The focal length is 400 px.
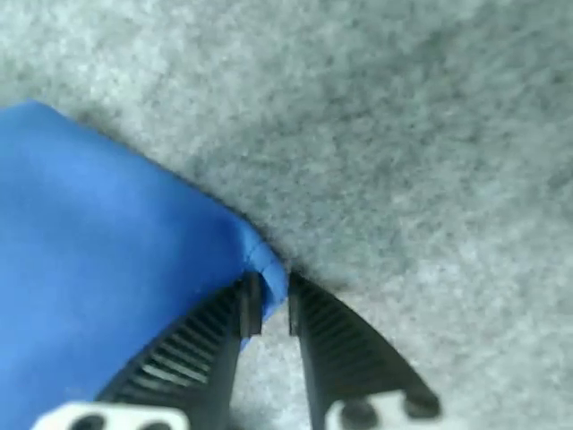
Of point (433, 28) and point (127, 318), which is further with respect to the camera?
point (127, 318)

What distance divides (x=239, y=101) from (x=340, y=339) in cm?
7.9

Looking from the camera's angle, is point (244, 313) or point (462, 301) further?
point (462, 301)

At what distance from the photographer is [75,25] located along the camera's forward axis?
130 millimetres

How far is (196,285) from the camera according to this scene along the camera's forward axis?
0.138 metres

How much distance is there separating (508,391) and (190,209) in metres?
0.133

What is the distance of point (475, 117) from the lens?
0.122 m

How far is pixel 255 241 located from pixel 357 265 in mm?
37

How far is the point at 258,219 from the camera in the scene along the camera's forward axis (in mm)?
141

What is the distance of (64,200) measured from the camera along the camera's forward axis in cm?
13.1

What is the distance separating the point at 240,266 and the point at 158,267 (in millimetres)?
27

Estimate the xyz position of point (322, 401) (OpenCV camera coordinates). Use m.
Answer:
(0.007, 0.037, 0.081)

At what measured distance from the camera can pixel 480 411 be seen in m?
0.154

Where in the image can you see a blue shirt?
(106, 269)

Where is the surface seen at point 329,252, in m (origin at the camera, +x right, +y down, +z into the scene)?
(0.015, 0.013, 0.142)

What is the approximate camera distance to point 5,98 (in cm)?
14.2

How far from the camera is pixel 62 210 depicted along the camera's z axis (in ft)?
0.430
